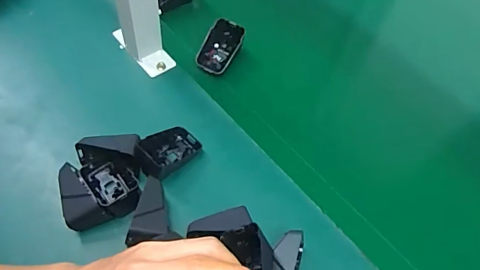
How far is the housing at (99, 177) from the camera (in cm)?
43.4
